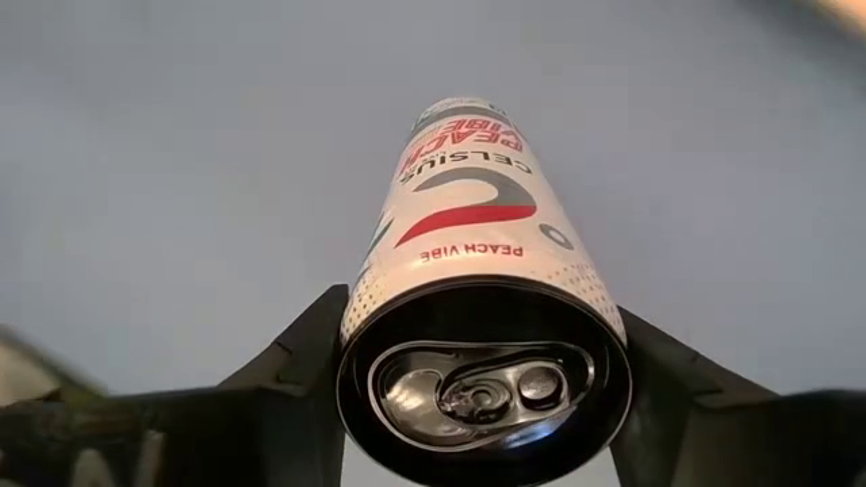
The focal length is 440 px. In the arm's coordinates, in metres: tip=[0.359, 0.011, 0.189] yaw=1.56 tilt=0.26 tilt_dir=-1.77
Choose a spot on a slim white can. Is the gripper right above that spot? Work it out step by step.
Slim white can: at (481, 272)
Going straight down, the gripper lands at: (480, 320)
Gap right in the image ≈ 0.005 m
Gap up in the image ≈ 0.026 m
Image right, in the arm's axes = (cos(yaw), sin(yaw)) = (cos(1.56), sin(1.56)) = (0.011, 1.000)
Image up, in the arm's axes = (-sin(yaw), cos(yaw)) = (-1.000, 0.011)
Move = gap right · image right + gap up · image up = 0.005 · (0.011, 1.000) + 0.026 · (-1.000, 0.011) = (-0.026, 0.005) m
Target = tip + move = (0.359, 0.011) + (-0.026, 0.005) = (0.333, 0.016) m
Distance to move = √((-0.026)² + 0.005²) = 0.026 m
Lined up (within 0.02 m)? 0.026 ≥ 0.02, so no
